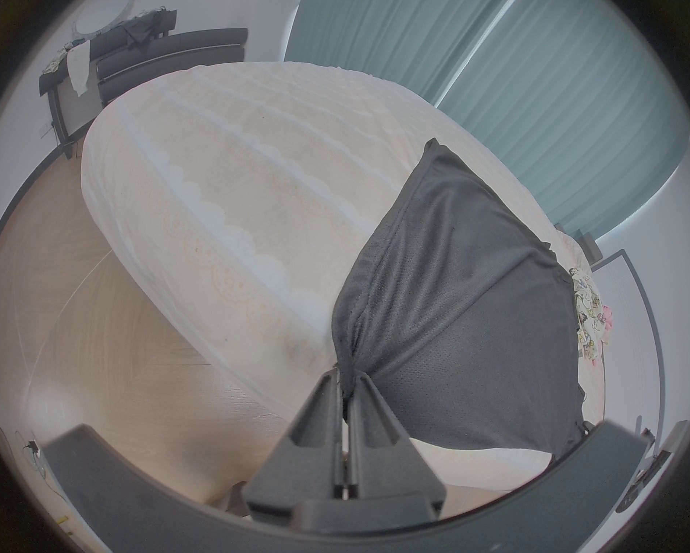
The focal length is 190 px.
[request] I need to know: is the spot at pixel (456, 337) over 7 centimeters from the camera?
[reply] yep
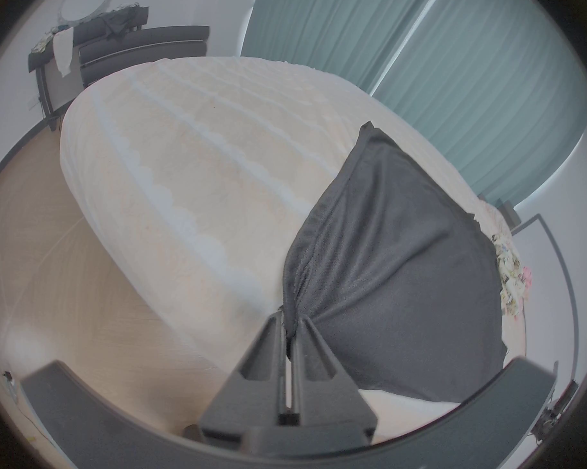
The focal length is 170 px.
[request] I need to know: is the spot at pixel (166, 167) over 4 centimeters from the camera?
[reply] yep
